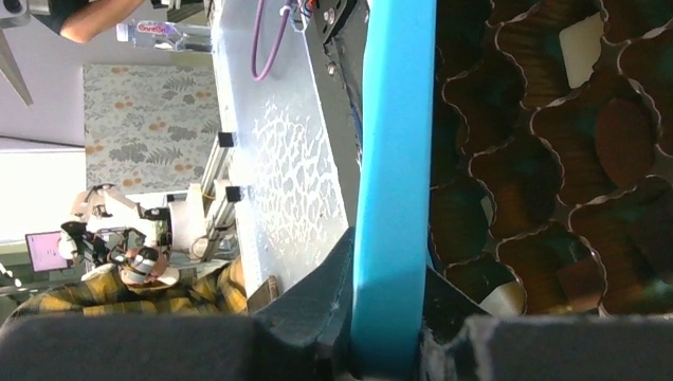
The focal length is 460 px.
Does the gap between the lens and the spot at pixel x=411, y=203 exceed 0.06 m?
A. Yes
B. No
A.
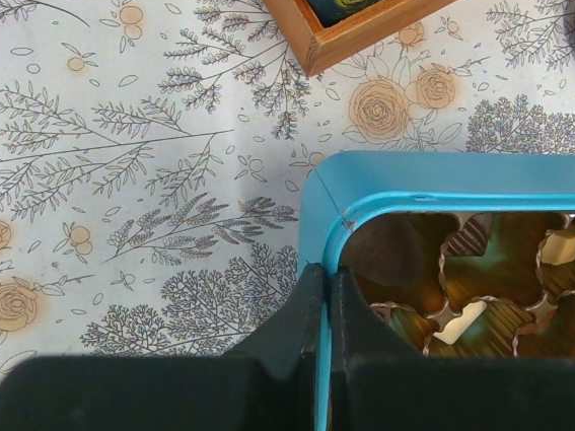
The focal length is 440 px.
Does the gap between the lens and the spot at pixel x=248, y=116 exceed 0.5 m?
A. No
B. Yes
A.
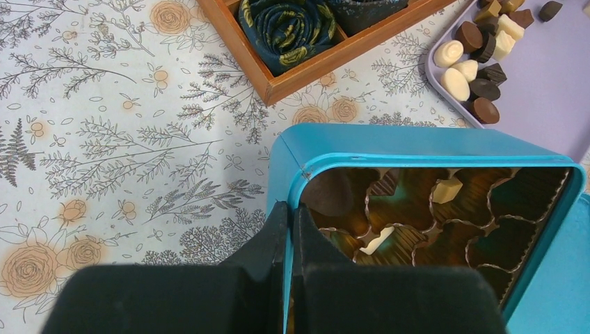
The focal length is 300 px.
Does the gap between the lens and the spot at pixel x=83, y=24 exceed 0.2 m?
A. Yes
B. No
A.
